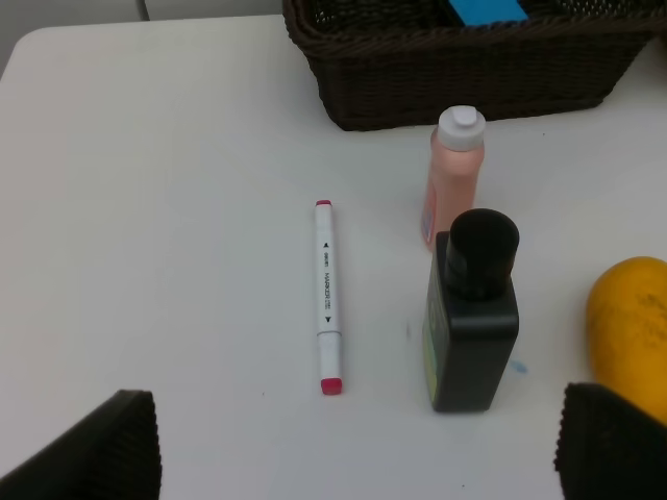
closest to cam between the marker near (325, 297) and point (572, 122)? The marker near (325, 297), by the look of it.
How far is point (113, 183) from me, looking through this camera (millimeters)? I'd say 500 mm.
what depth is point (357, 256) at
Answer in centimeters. Maybe 45.4 cm.
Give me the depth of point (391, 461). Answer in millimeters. I'd say 365 mm.
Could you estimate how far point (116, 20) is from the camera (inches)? Around 25.6 in.
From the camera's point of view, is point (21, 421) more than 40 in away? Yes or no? no
